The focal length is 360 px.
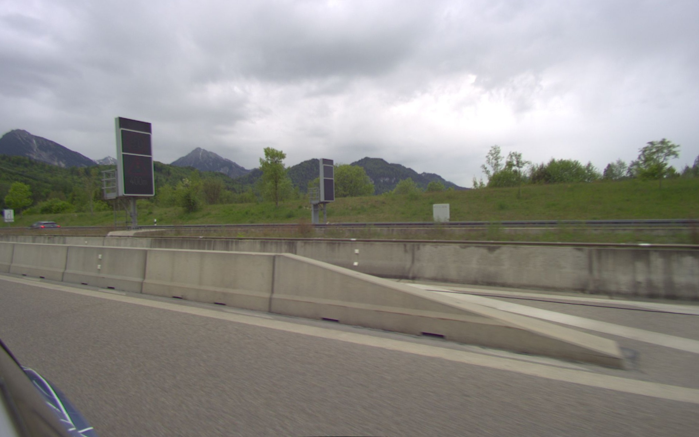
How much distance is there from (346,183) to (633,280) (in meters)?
41.8

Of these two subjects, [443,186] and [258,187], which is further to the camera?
[258,187]

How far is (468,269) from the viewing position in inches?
310

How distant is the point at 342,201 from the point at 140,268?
3248cm

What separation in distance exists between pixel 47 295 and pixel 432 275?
26.9ft

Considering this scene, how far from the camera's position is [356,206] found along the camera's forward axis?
36.7m

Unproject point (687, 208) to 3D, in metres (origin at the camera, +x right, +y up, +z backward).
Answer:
(21.61, 0.55, -22.83)

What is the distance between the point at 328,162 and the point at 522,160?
55.1 ft

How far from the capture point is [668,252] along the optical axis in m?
6.27

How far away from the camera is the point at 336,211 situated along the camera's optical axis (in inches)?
1419

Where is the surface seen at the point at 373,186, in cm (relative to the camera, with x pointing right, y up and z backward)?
(402, 409, -4980)

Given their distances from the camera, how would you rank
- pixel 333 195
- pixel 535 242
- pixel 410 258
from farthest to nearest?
pixel 333 195 → pixel 410 258 → pixel 535 242

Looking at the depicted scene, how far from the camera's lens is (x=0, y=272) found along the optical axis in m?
11.1

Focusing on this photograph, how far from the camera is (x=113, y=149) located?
49.3 ft

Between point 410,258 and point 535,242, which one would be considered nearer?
point 535,242

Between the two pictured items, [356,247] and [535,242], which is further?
[356,247]

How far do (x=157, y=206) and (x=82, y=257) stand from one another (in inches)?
2083

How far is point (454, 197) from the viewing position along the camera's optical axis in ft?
114

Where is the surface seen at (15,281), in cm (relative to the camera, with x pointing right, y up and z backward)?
(-868, -164, -960)

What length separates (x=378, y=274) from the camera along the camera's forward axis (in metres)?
8.83

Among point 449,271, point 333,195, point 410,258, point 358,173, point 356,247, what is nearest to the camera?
point 449,271

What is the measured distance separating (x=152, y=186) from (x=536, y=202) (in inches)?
1078

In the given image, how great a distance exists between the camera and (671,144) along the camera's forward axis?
90.1 ft
